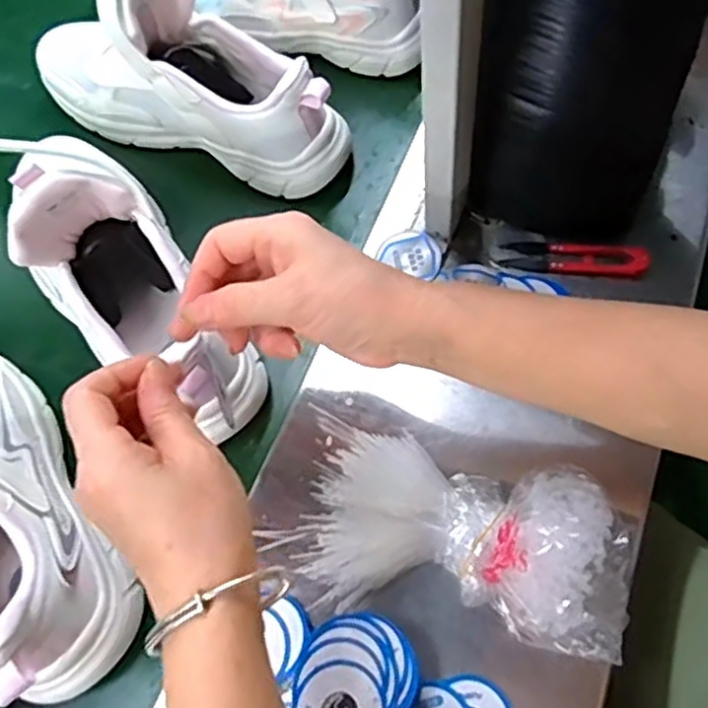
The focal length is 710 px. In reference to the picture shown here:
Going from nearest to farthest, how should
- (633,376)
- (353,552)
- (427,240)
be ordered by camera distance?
(633,376)
(353,552)
(427,240)

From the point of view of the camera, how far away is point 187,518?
31.9 cm

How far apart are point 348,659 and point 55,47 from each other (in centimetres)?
50.2

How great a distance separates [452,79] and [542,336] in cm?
13.9

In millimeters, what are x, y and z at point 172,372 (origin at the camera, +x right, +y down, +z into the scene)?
(-90, 7, 374)

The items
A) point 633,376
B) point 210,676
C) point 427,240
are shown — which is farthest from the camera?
point 427,240

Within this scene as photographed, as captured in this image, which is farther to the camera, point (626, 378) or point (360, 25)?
point (360, 25)

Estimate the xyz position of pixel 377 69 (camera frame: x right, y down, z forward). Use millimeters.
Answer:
(21, -249, 601)

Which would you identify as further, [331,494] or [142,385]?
[331,494]

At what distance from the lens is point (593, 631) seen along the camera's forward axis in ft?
1.24

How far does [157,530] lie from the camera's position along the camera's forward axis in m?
0.31

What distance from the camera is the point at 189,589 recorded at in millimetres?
316

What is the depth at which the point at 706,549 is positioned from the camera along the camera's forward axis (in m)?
0.56

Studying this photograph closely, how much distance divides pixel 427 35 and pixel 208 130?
24.5 cm

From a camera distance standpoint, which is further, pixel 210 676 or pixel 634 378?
pixel 634 378

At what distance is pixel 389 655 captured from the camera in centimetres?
39.8

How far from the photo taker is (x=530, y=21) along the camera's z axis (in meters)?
0.39

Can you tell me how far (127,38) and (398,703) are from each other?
43.8 cm

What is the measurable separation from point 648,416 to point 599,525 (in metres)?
0.09

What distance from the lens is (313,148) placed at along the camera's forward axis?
20.97 inches

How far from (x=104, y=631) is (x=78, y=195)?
25.7 cm

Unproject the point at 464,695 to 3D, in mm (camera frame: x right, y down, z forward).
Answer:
(63, 187, 411)

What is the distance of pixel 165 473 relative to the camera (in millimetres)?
323
